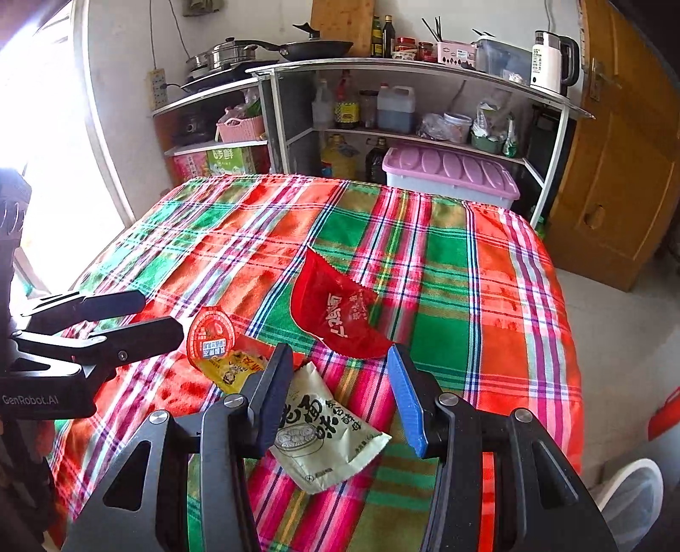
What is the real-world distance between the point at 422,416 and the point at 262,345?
0.431 feet

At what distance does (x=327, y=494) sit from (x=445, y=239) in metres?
0.246

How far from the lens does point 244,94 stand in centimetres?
81.7

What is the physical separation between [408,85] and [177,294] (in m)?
1.209

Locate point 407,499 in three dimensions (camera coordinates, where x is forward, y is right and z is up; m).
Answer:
(0.104, 0.038, -0.117)

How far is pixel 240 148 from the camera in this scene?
0.971 m

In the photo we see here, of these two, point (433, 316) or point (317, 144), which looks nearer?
point (433, 316)

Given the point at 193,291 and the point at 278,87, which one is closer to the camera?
the point at 193,291

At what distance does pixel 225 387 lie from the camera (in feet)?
0.430

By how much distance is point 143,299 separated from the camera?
0.523ft

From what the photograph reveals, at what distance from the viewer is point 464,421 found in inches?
2.49

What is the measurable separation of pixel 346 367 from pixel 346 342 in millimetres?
17

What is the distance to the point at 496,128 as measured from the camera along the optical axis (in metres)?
0.773

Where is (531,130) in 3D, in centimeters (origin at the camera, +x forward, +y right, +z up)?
(76.6, 85.8, 69.0)

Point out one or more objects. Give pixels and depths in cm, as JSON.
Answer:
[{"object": "red wrapper", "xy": [340, 314], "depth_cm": 17.5}, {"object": "pale green packet", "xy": [327, 442], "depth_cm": 12.5}]

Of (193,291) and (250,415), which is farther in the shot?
(193,291)

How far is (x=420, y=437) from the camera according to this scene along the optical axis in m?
0.065

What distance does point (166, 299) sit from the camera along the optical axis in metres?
0.212
